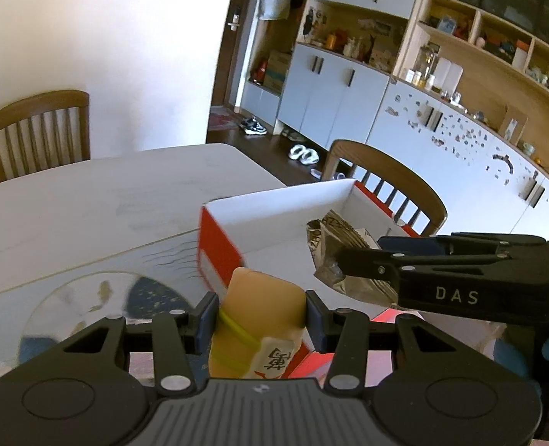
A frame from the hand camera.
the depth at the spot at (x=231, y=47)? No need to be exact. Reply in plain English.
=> The camera is 272 cm from the spot at (x=231, y=47).
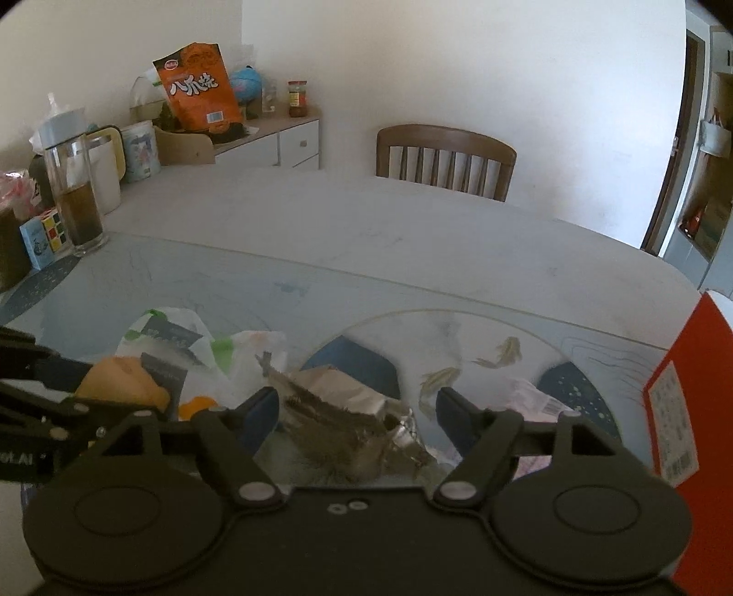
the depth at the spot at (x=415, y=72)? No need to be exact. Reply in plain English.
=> The camera is 90 cm from the spot at (x=415, y=72).
